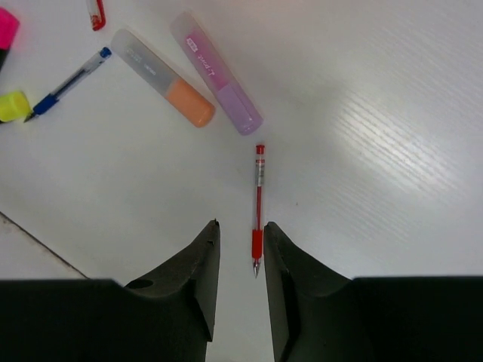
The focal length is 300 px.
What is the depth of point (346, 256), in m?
0.28
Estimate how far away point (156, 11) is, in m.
0.27
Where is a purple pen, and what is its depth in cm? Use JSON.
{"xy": [200, 50], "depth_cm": 25.8}
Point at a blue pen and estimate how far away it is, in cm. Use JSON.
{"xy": [99, 58], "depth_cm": 28.9}
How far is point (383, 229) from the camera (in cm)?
27.0
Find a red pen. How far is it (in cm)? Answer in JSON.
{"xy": [257, 233], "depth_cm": 29.5}
